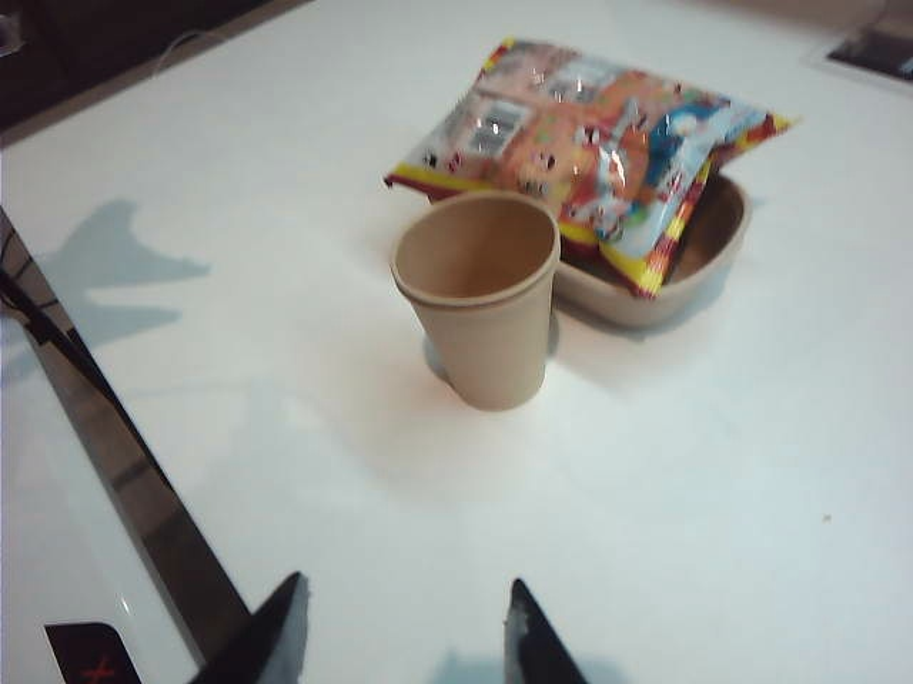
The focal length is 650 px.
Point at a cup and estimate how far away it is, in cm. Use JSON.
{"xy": [474, 264], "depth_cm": 34.1}
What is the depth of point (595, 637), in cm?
27.0
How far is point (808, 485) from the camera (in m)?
0.299
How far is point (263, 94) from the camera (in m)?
0.625
